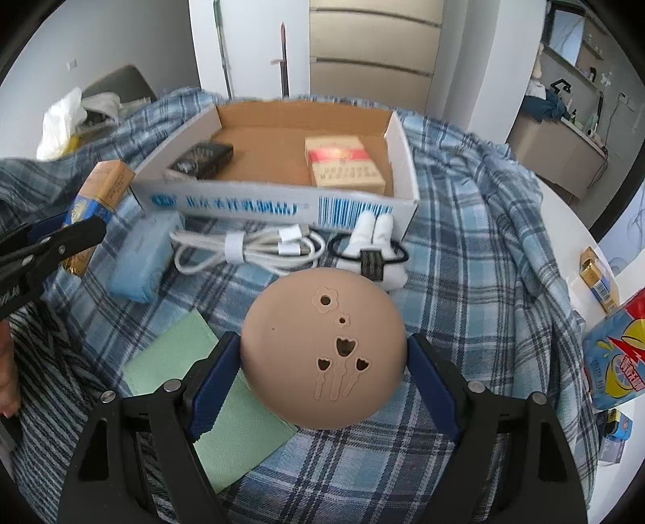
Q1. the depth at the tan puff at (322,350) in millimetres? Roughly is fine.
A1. 104

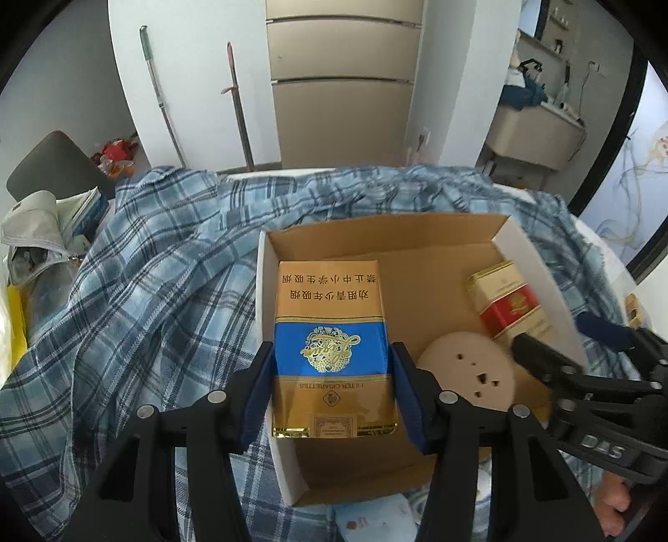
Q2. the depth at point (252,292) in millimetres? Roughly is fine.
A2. 201

